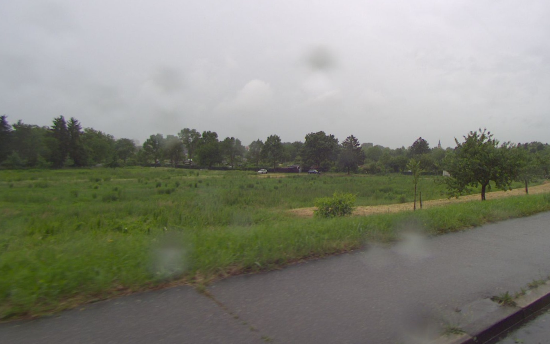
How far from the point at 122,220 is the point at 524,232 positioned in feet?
77.0

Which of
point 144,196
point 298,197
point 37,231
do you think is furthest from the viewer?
point 144,196

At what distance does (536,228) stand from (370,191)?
4218cm

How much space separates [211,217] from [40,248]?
890 cm

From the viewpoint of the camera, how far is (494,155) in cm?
3157

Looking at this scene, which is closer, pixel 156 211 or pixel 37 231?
pixel 37 231

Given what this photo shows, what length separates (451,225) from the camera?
734 centimetres

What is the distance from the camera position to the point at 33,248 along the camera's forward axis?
1640 cm

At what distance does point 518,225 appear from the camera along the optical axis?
7756 millimetres

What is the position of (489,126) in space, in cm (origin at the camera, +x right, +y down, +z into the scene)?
(1890, -382, 3371)

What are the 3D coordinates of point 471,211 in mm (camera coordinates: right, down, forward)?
(4219, 810, 8281)

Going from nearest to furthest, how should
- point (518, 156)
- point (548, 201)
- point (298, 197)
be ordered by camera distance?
point (548, 201), point (518, 156), point (298, 197)

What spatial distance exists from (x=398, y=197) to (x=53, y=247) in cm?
3564

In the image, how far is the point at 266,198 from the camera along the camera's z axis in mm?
36892

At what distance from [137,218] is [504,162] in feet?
94.3

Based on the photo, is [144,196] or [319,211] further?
[144,196]

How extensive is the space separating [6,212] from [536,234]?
31591mm

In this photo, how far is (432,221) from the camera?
7198mm

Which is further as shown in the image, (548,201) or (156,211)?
(156,211)

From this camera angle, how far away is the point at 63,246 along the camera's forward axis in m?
17.5

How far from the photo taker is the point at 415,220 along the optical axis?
24.3ft

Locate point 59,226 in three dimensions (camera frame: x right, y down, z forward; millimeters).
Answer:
(-11521, 2773, 22355)

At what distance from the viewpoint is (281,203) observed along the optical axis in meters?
35.9
